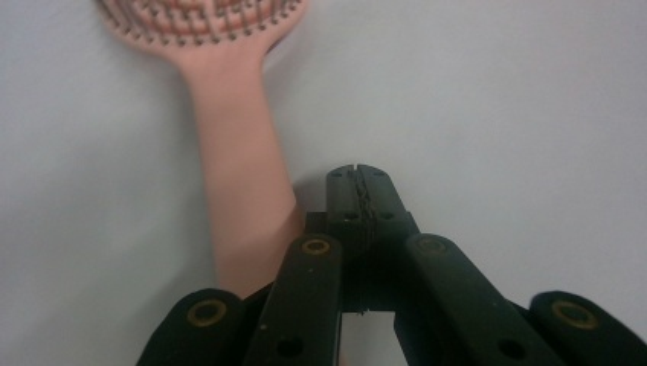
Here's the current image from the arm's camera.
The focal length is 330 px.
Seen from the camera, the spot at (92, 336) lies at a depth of 9.9 centimetres.
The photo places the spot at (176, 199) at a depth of 10.9 centimetres.
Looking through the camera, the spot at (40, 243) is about 10.1 centimetres away.
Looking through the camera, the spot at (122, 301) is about 10.2 centimetres away.
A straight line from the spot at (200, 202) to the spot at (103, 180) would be 3.2 centimetres long.
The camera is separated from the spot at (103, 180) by 10.7 centimetres.
